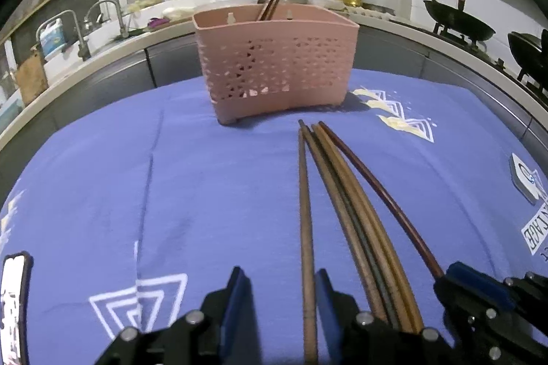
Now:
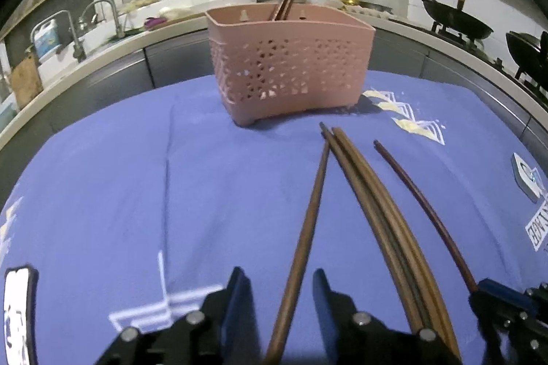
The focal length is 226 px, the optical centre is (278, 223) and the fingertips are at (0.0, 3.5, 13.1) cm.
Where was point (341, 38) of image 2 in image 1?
[322, 36]
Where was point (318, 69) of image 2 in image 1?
[299, 67]
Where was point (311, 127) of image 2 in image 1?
[292, 124]
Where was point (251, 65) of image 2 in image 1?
[230, 65]
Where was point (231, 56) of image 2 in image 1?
[211, 58]
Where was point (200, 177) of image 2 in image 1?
[179, 174]
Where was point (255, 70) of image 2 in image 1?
[234, 70]
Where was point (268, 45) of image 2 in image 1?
[246, 45]
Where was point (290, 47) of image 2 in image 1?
[269, 47]
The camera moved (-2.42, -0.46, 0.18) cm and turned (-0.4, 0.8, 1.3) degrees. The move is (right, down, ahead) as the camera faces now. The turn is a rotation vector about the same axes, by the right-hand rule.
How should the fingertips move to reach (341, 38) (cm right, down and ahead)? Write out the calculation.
In image 1: (322, 36)
Lens distortion: too large to triangulate
Depth ≈ 15.1 cm
Right of the camera ≈ 5.9 cm
Down from the camera ≈ -17.2 cm
From the fingertips = (right, down, depth) − fingertips = (5.9, -17.2, 15.1) − (0.0, 3.5, 13.1) = (5.9, -20.7, 2.0) cm
Between the fingers? no
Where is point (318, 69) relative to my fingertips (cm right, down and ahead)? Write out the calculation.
In image 1: (299, 67)
Lens distortion: too large to triangulate
Depth ≈ 17.6 cm
Right of the camera ≈ 3.9 cm
Down from the camera ≈ -14.7 cm
From the fingertips = (right, down, depth) − fingertips = (3.9, -14.7, 17.6) − (0.0, 3.5, 13.1) = (3.9, -18.2, 4.5) cm
Between the fingers? no
